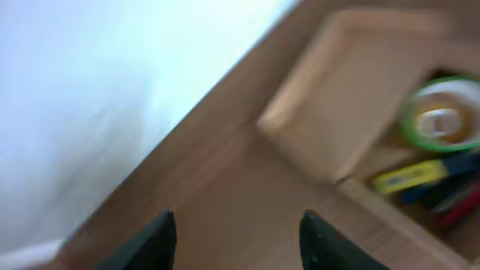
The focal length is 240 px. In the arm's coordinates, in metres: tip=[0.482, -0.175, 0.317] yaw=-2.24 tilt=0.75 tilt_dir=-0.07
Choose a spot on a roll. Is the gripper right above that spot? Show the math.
Roll: at (439, 121)
Going straight down, the gripper lands at: (336, 184)
Gap right in the picture ≈ 0.135 m
Gap up in the picture ≈ 0.089 m
Picture right, in the arm's axes = (cos(yaw), sin(yaw)) = (cos(-2.24), sin(-2.24)) = (-0.620, -0.784)
Picture up, in the arm's axes = (-sin(yaw), cos(yaw)) = (0.784, -0.620)
Move = gap right × picture right + gap up × picture up = 0.135 × (-0.620, -0.784) + 0.089 × (0.784, -0.620) = (-0.014, -0.161) m
New position = tip + move = (0.482, -0.175) + (-0.014, -0.161) = (0.468, -0.336) m
Distance to move = √((-0.014)² + (-0.161)²) = 0.162 m
Lined up (within 0.02 m)? 0.162 ≥ 0.02, so no
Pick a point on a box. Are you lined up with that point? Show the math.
Box: at (352, 98)
Going straight down, the gripper lands at: (336, 184)
Gap right in the picture ≈ 0.034 m
Gap up in the picture ≈ 0.117 m
Picture right, in the arm's axes = (cos(yaw), sin(yaw)) = (cos(-2.24), sin(-2.24)) = (-0.620, -0.784)
Picture up, in the arm's axes = (-sin(yaw), cos(yaw)) = (0.784, -0.620)
Move = gap right × picture right + gap up × picture up = 0.034 × (-0.620, -0.784) + 0.117 × (0.784, -0.620) = (0.071, -0.099) m
New position = tip + move = (0.482, -0.175) + (0.071, -0.099) = (0.553, -0.274) m
Distance to move = √(0.071² + (-0.099)²) = 0.122 m
Lined up (within 0.02 m)? 0.122 ≥ 0.02, so no
